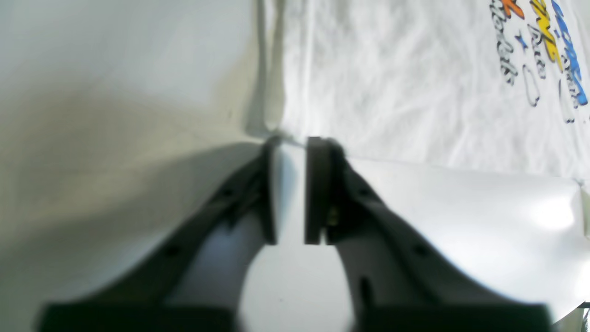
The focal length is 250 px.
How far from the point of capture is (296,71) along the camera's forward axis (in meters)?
0.128

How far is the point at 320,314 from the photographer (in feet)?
0.390

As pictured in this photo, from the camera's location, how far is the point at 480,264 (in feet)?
0.624

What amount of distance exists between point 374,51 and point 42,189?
172 mm

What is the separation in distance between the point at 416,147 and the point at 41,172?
0.185m

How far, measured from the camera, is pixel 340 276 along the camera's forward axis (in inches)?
4.96

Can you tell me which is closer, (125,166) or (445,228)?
(125,166)

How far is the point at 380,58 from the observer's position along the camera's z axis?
0.159 meters

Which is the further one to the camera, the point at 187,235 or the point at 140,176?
the point at 140,176

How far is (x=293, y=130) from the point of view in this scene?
12.3 centimetres

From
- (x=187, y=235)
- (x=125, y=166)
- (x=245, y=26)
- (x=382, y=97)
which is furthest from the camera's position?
(x=382, y=97)

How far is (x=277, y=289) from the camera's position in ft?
0.365

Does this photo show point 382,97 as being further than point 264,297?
Yes

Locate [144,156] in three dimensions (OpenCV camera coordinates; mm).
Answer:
(-59, -5, 96)

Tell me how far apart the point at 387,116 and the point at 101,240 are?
15.3 cm

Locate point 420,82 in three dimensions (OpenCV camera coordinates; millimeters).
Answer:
(85, -61, 175)

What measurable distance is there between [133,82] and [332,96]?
0.092m

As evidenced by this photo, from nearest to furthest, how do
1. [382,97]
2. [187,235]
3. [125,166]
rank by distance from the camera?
1. [187,235]
2. [125,166]
3. [382,97]

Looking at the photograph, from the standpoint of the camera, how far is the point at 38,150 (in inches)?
3.23

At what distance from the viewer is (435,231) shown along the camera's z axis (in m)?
0.167

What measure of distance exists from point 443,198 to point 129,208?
0.602 feet

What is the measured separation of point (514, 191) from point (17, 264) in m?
0.312

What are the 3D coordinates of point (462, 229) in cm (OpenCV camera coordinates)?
(11.9, 4.5, 18.2)
